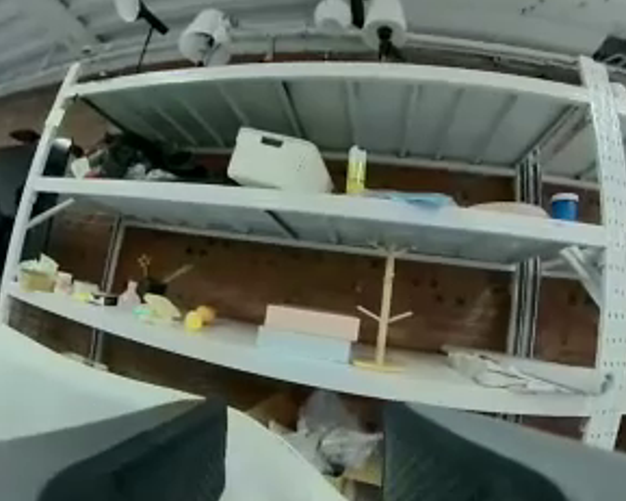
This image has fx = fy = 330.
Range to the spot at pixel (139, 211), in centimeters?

~123 centimeters

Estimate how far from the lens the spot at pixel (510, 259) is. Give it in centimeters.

~111 centimeters

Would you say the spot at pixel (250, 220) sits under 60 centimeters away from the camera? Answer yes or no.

no

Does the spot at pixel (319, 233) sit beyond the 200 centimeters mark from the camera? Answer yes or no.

no

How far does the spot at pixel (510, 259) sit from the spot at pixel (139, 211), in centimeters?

~146 centimeters

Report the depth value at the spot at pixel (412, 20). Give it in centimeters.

~136 centimeters

